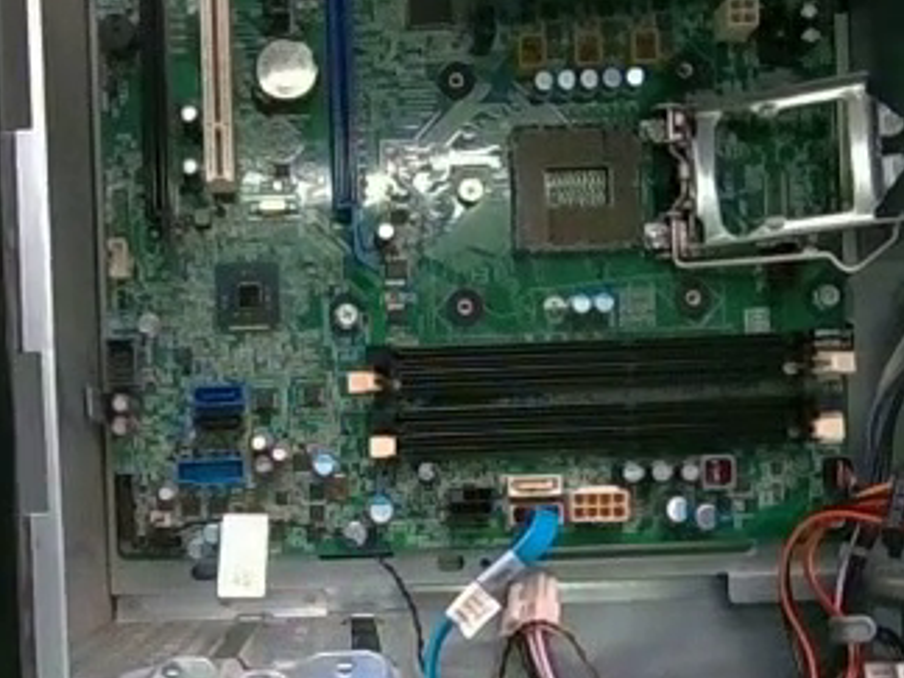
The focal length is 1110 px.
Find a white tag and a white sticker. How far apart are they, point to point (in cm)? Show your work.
White tag: pixel (241, 531), depth ~ 31.2 cm
White sticker: pixel (470, 609), depth ~ 31.7 cm
Gap across the image ~ 6.9 cm
Depth gap = 31.7 - 31.2 = 0.5 cm
Total distance = sqrt(gap across the image**2 + depth gap**2) = sqrt(6.9**2 + 0.5**2) = 6.9 cm
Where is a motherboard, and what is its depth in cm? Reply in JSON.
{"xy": [403, 43], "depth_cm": 36.3}
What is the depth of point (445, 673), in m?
0.375
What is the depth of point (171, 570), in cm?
37.1
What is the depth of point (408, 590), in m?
0.373
